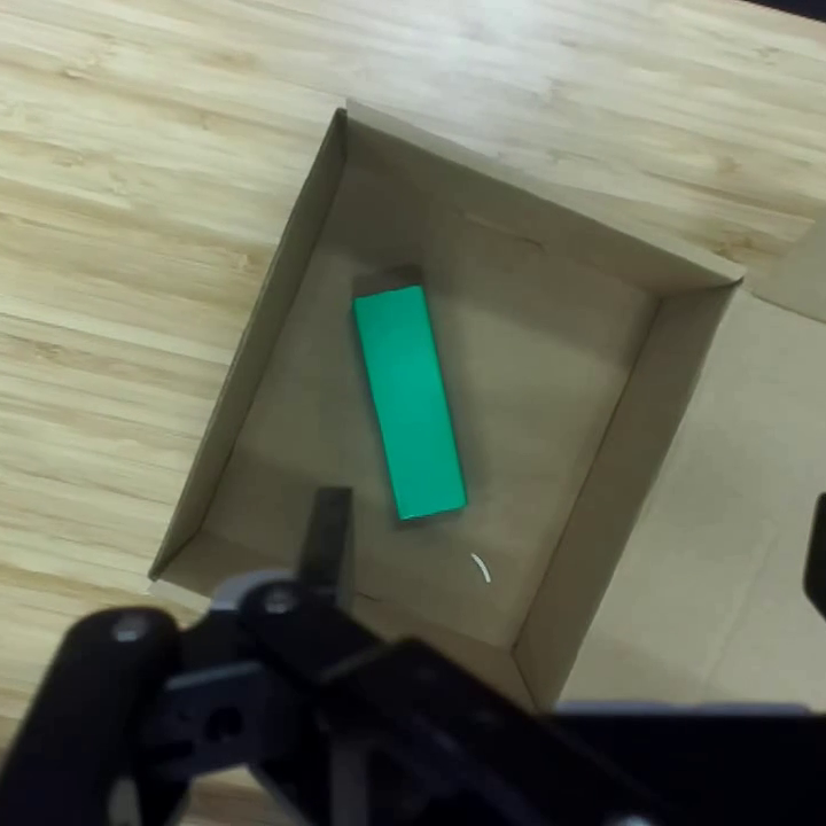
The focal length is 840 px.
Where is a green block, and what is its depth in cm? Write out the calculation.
Location: (391, 313)
Edges: (386, 292), (432, 513)
Span in pixels = √((432 - 386)² + (513 - 292)²) = 226 px
Real span ≈ 8.9 cm
Distance from the camera = focal length · real span / span in pixels = 840 · 8.9 / 226 = 33.1 cm
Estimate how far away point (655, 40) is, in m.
0.34
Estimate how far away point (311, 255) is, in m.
0.34
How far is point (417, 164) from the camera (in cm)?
29.6
